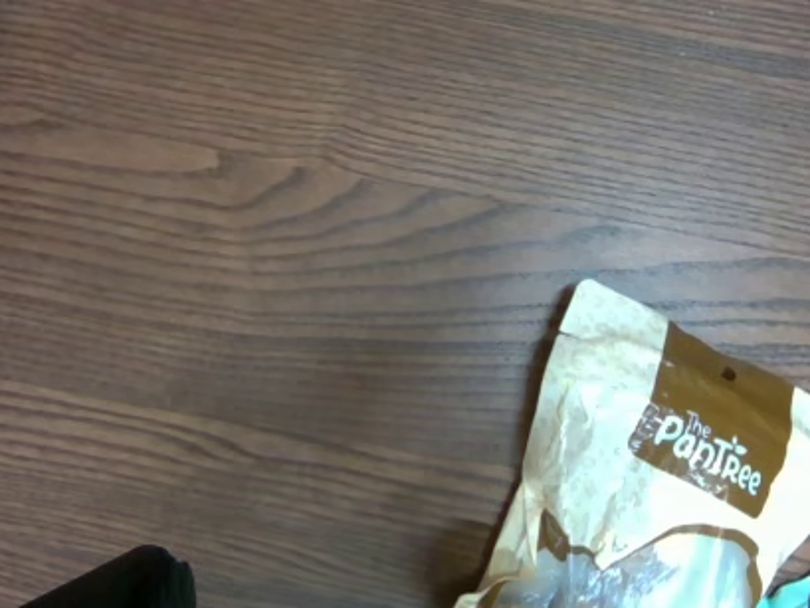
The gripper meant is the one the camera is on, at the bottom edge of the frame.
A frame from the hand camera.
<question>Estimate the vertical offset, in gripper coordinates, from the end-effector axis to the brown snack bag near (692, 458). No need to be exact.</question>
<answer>Down 8 cm</answer>
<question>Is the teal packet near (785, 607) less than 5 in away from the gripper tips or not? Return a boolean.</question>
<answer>False</answer>
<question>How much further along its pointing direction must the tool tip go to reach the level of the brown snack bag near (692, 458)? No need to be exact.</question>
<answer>About 14 cm</answer>
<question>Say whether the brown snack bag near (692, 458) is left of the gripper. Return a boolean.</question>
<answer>False</answer>
